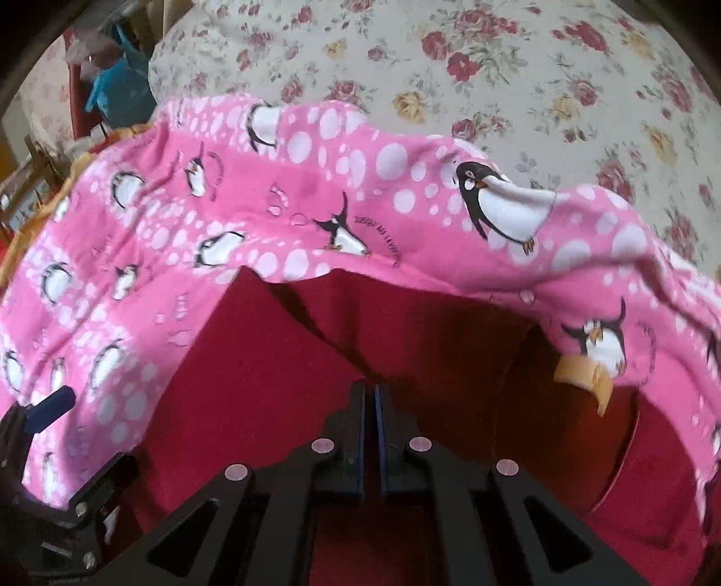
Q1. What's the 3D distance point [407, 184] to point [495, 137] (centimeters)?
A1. 6 cm

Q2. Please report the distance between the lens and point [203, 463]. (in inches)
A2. 4 in

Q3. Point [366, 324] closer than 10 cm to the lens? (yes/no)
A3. no

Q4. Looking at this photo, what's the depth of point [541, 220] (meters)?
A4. 0.10 m

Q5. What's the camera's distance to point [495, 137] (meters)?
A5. 0.12 m

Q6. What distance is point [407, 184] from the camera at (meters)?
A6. 0.14 m

